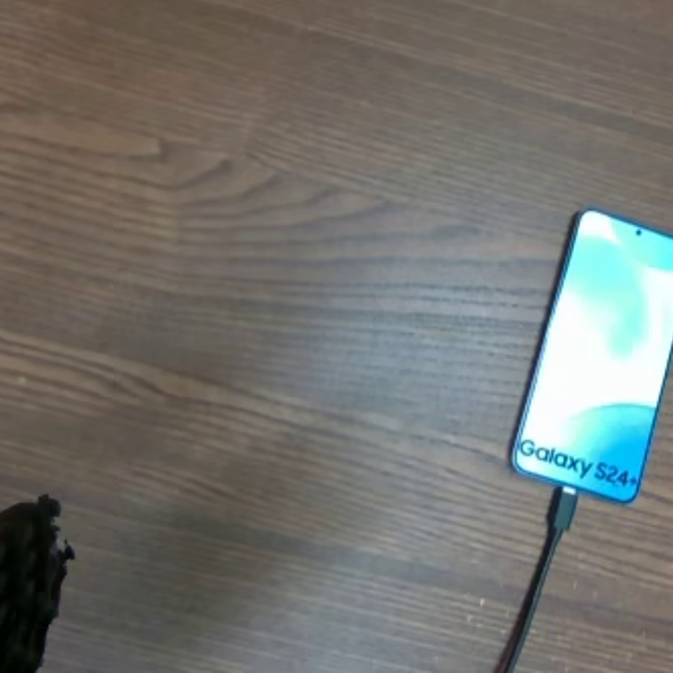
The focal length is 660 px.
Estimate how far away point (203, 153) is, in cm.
37.1
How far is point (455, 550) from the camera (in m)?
0.36
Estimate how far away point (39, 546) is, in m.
0.09
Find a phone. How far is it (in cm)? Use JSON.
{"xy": [582, 442], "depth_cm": 36.7}
